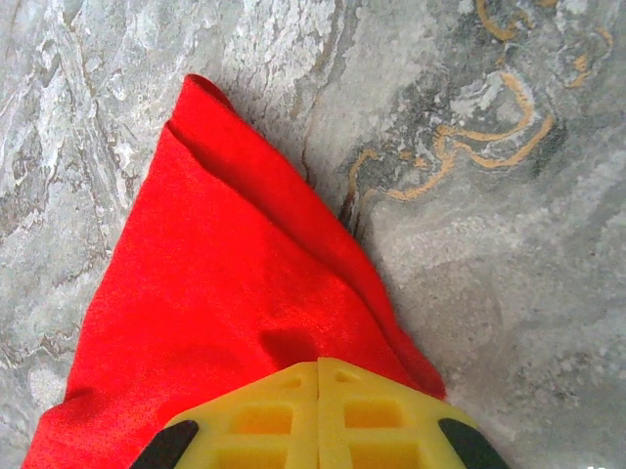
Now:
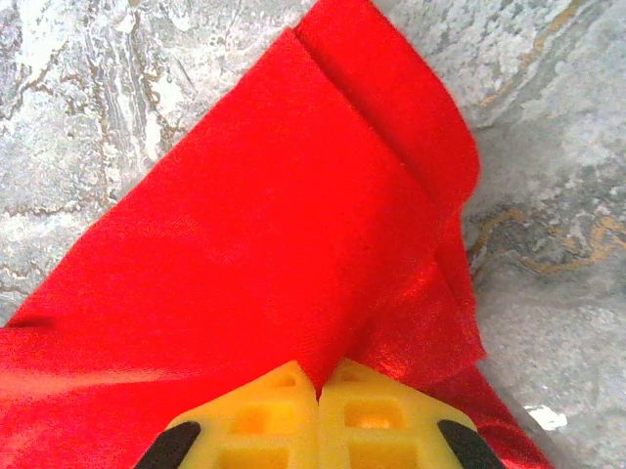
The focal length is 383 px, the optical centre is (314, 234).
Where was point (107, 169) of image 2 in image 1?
[101, 227]
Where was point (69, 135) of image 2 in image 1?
[76, 209]
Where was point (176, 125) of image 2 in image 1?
[133, 174]
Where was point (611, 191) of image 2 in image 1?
[435, 100]
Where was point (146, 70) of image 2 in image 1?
[108, 140]
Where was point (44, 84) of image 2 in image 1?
[57, 176]
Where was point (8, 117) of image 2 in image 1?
[43, 210]
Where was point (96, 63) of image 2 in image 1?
[81, 147]
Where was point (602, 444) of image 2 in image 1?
[524, 366]
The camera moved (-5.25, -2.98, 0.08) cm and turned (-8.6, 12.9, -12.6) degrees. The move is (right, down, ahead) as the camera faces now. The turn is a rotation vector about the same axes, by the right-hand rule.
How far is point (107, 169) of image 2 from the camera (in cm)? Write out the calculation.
Same point in image 1: (101, 227)
Lens distortion: small
Corrected for the turn = (101, 227) rotated by (8.6, -12.9, 12.6) degrees = (-22, 96)
Parallax in x = -22 - 107 = -129 px
Pixels from centre = -22 - 314 = -336 px
Depth = (focal length * move right - pixels from centre * move ahead) / parallax = (383 * (-5.25) - (-336) * 0.08) / (-129) = (-2010.75 - (-26.88)) / (-129) = -1983.87 / (-129) = 15.4 cm
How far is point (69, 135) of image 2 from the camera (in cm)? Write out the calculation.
Same point in image 1: (76, 209)
Lens distortion: small
Corrected for the turn = (76, 209) rotated by (8.6, -12.9, 12.6) degrees = (-56, 64)
Parallax in x = -56 - 69 = -125 px
Pixels from centre = -56 - 314 = -370 px
Depth = (focal length * move right - pixels from centre * move ahead) / parallax = (383 * (-5.25) - (-370) * 0.08) / (-125) = (-2010.75 - (-29.6)) / (-125) = -1981.15 / (-125) = 15.8 cm
